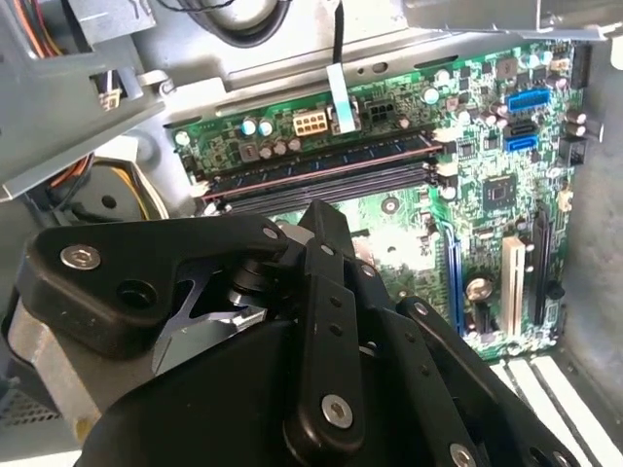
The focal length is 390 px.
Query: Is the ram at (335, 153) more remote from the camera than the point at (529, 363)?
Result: No.
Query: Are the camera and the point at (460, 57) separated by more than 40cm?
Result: No.
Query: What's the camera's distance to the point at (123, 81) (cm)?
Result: 22.0
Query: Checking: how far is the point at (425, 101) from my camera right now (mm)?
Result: 217
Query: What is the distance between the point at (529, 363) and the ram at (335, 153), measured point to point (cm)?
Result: 24.7
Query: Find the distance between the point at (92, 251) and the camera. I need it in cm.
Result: 7.3
